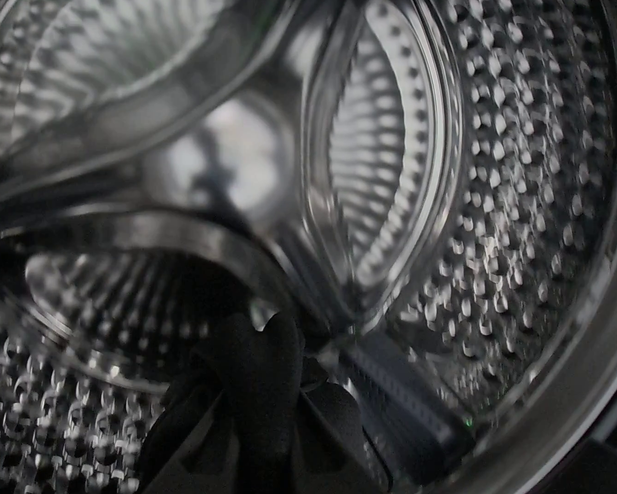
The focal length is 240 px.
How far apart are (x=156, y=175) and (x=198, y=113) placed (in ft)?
0.159

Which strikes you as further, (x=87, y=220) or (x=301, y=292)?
(x=301, y=292)

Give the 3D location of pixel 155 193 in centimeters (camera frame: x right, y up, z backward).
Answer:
(-10.1, 3.7, -13.7)

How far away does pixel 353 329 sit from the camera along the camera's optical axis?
296mm

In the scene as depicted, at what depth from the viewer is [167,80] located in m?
0.110

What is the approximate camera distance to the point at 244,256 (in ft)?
0.612

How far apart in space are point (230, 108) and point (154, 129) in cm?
4.9

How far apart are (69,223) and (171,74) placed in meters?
0.129

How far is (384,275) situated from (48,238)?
13.56 inches

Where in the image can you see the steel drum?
[515, 182]

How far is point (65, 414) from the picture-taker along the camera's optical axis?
0.109m

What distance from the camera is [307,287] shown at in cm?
23.0

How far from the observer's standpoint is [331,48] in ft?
0.484

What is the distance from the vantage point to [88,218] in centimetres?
12.5

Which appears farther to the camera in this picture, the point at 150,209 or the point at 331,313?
the point at 331,313

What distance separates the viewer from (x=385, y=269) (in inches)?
11.40

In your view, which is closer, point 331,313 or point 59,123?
point 59,123

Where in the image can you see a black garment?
[268, 374]

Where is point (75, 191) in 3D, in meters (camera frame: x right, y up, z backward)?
(-0.156, 0.042, -0.112)
